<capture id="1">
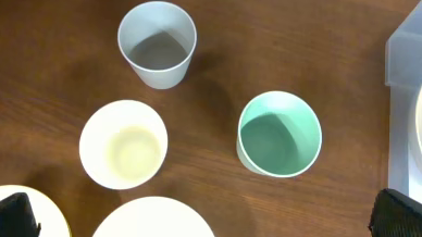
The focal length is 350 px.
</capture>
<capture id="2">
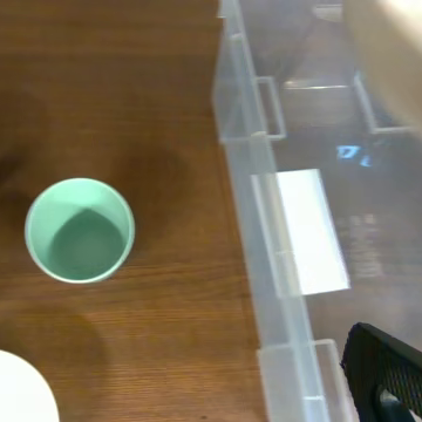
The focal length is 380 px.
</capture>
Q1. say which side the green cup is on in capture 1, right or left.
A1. right

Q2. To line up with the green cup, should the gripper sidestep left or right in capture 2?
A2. left

